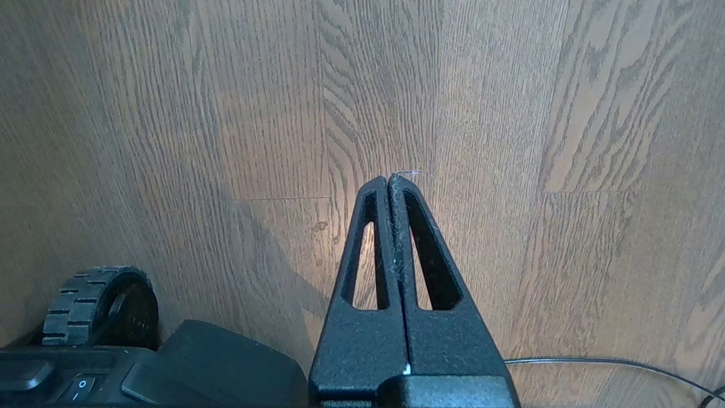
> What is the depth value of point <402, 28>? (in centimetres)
39.3 cm from the camera.
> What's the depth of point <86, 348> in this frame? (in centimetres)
I'd say 36.0 cm.
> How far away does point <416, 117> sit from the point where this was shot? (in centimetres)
Point <416, 117> sits about 42.9 cm away.
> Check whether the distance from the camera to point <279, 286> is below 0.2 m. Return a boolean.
false
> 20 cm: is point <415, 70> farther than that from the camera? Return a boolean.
true
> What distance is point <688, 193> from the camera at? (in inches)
18.4 in or so.
